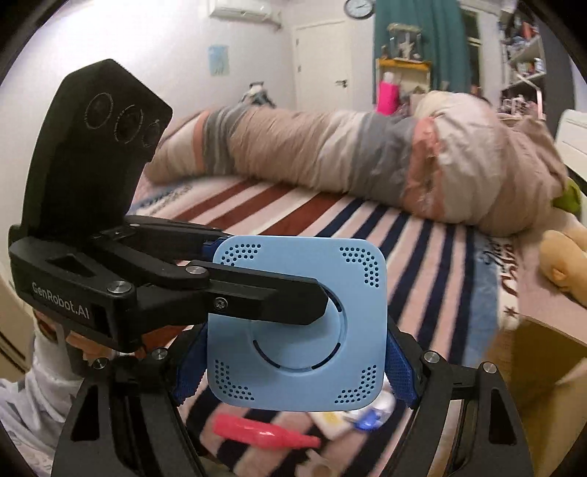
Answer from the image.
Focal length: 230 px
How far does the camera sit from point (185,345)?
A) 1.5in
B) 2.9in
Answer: B
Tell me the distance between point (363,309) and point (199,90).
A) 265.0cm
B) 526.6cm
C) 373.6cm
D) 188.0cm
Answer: A
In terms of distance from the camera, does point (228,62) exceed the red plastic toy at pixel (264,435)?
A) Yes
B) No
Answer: A
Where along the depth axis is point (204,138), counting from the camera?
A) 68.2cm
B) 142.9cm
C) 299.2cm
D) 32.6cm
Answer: A
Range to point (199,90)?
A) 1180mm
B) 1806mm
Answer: B
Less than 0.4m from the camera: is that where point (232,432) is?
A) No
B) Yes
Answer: B
